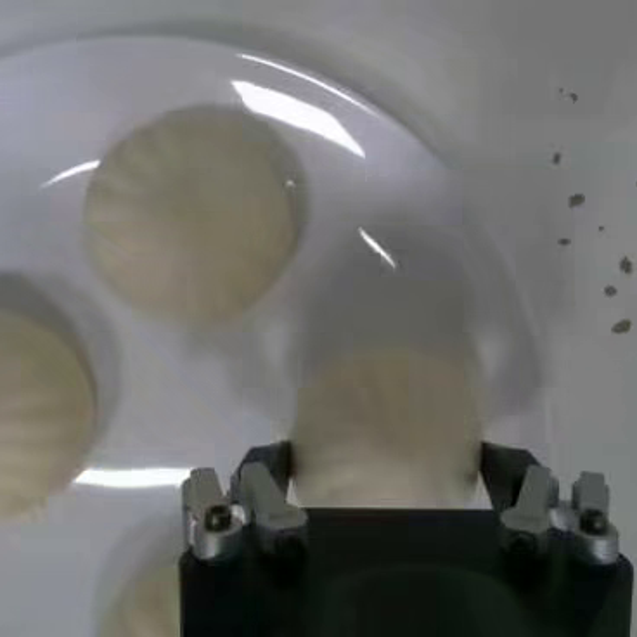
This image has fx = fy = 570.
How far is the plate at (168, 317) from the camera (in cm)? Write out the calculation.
Physical size ≈ 21.1 cm
Opposite edges: (165, 38), (172, 550)
Apparent size = √((172 - 165)² + (550 - 38)²) = 512 px
Distance = focal length · physical size / apparent size = 570 · 21.1 / 512 = 23.5 cm
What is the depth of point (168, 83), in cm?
22.6
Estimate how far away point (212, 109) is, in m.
0.231
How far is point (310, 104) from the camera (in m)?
0.232
